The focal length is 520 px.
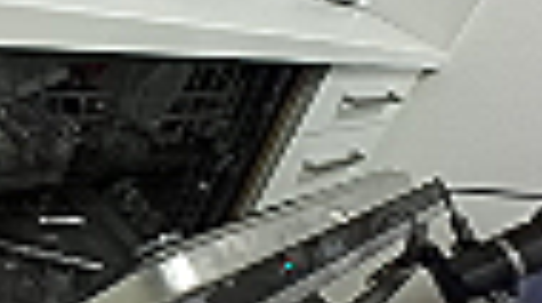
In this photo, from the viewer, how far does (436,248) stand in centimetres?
69.5

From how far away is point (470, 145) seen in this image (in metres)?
1.324

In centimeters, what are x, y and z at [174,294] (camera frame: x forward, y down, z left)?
(38.9, 11.0, 7.5)

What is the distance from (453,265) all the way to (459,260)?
1.1 centimetres

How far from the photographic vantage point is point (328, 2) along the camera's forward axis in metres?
1.208

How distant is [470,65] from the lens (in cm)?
130.0

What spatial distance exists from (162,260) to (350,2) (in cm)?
102.0

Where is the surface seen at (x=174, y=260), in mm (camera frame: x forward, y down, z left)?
(399, 86, 76)

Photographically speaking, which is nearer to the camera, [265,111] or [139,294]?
[139,294]

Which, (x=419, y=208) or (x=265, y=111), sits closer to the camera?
(x=419, y=208)

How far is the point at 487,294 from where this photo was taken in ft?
2.180

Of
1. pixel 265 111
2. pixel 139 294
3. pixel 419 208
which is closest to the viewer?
pixel 139 294

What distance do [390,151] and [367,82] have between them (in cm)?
37.1

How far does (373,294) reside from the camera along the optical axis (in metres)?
0.632

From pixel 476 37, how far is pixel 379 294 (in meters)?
0.851

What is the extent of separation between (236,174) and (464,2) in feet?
2.211

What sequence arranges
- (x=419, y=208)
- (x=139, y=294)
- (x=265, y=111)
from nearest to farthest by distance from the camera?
1. (x=139, y=294)
2. (x=419, y=208)
3. (x=265, y=111)

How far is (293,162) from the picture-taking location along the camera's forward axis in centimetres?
105.7

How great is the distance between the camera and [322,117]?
40.36 inches

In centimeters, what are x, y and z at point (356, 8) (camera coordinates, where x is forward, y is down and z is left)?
(127.0, -33.2, -19.5)

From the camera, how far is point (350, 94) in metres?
1.069

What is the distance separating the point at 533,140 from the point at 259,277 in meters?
1.026

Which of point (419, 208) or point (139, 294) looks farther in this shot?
point (419, 208)
